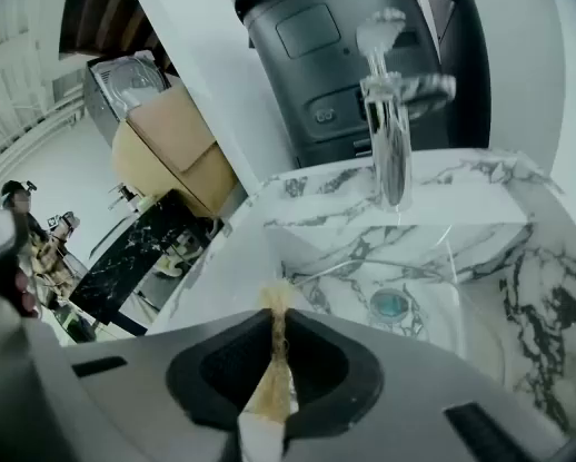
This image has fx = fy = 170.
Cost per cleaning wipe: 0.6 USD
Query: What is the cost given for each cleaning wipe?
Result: 0.6 USD
Query: Can you tell how far the spot at x=403, y=291 is from the camera? Round it.
Result: 24 cm
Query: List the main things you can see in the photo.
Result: gripper, sink, tap, dark grey plastic object, cardboard box, dark tabletop, person
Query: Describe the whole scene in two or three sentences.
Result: A gripper holding something pale and tan is in front of a white sink with dark marbled veining and a shiny metal tap. A large dark grey plastic object stands behind the sink. To the left are a cardboard box, a dark marbled tabletop and a person in patterned clothing in a bright room with a white ceiling.
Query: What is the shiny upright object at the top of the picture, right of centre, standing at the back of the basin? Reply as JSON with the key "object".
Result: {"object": "faucet"}
